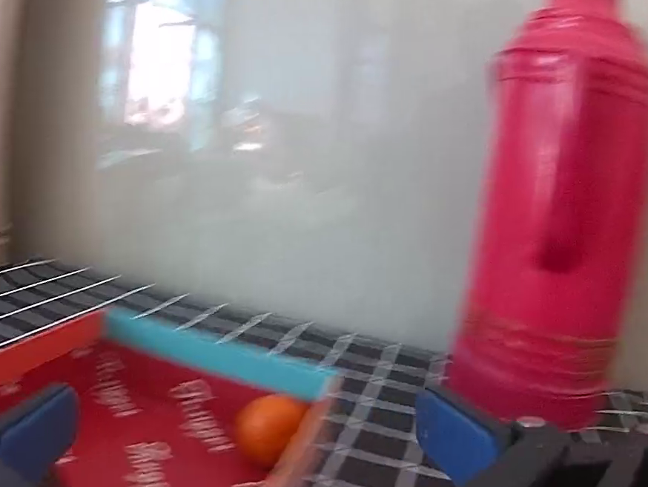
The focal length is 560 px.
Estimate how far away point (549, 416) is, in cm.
35.7
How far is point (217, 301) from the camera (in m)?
0.61
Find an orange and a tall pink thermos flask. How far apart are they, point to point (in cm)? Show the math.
Orange: at (268, 424), depth ≈ 29.2 cm
Tall pink thermos flask: at (580, 92), depth ≈ 29.0 cm
Difference across the image ≈ 27.7 cm
Depth difference = 29.2 - 29.0 = 0.2 cm
Straight-line distance = √(difference across the image² + depth difference²) = √(27.7² + 0.2²) = 27.7 cm
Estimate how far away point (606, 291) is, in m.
0.34
